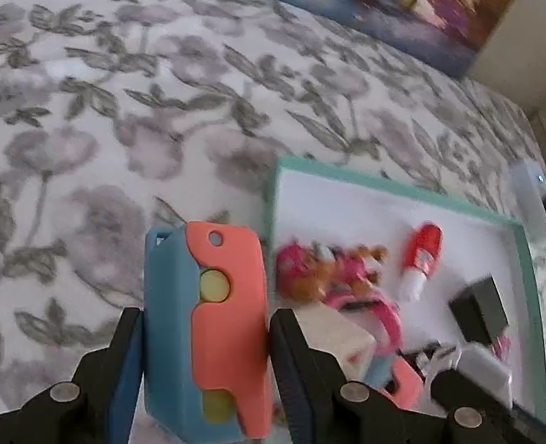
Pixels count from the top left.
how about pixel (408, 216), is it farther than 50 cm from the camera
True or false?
false
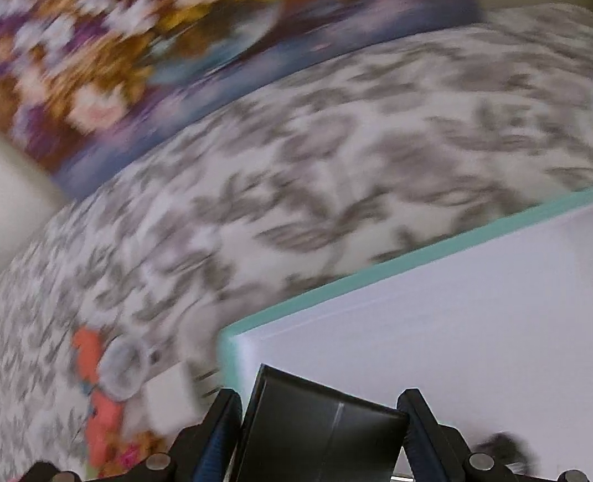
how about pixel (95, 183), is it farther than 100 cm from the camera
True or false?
false
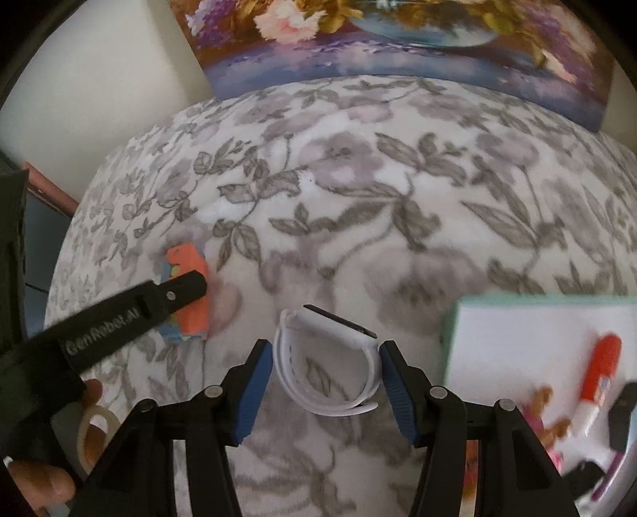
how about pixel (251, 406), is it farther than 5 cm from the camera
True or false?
true
